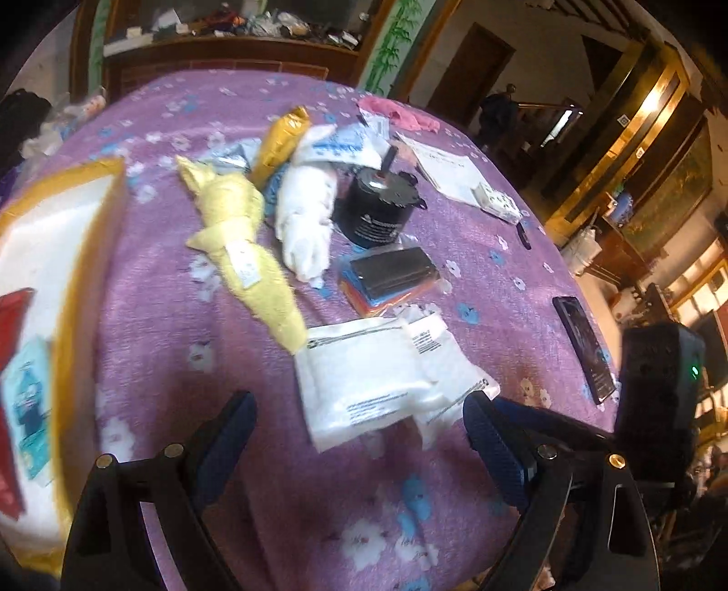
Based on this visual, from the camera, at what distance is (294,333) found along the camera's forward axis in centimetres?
16.9

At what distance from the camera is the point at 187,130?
27.0 centimetres

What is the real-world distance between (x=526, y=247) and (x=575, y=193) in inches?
82.84

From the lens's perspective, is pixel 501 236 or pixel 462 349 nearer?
pixel 462 349

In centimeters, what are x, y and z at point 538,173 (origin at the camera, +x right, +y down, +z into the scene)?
(162.6, -126.6, 191.6)

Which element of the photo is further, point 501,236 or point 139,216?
point 501,236

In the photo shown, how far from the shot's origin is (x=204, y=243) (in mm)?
177

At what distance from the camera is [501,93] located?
2.086 meters

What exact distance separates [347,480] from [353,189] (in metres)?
0.212

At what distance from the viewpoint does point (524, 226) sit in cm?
43.5

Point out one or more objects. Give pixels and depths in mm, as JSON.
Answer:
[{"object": "white packets", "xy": [386, 386], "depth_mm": 148}, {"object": "purple bench", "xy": [182, 341], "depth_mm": 149}]

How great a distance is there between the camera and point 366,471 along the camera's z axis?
0.470ft

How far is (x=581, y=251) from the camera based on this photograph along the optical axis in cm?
192.0

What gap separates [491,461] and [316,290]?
16.1 cm

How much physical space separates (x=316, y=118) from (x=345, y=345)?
0.416 meters

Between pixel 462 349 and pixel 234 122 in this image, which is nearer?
pixel 462 349

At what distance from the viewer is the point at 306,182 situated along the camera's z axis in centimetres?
18.6

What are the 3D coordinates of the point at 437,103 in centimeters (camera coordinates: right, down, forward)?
(116.7, -314.9, 319.7)
